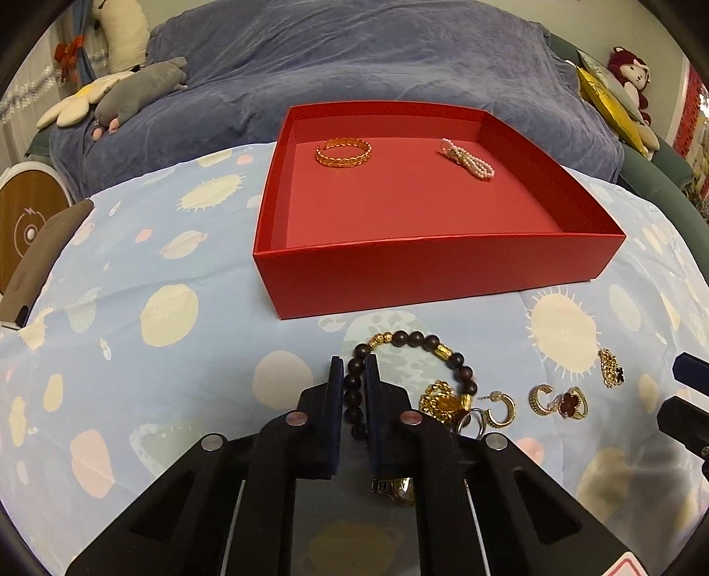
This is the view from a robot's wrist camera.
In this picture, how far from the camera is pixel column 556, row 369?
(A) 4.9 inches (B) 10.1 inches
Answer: A
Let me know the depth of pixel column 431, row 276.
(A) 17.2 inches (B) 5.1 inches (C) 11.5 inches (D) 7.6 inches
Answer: B
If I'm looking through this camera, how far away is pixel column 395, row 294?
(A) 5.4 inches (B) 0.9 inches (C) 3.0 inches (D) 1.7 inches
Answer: A
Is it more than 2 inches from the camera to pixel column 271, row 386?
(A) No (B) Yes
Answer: B
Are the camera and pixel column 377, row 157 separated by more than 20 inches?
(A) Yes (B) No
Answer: B
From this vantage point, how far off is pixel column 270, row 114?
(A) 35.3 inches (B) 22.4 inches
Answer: B
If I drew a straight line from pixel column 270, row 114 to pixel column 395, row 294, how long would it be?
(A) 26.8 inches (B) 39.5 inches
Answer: A
